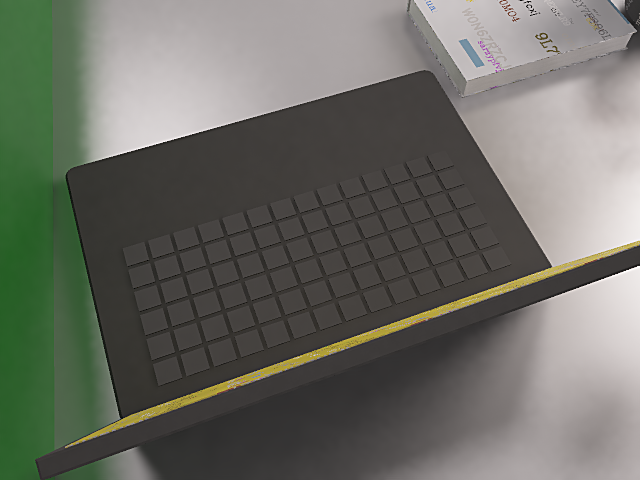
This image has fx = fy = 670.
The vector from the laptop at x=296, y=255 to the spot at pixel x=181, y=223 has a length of 9 cm.
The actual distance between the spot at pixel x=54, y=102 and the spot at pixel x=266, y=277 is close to 26 cm.
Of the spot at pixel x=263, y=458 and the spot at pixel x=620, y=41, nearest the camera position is the spot at pixel x=263, y=458.
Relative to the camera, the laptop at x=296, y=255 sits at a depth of 49 cm.
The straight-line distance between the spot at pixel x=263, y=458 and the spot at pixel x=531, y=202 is 28 cm.
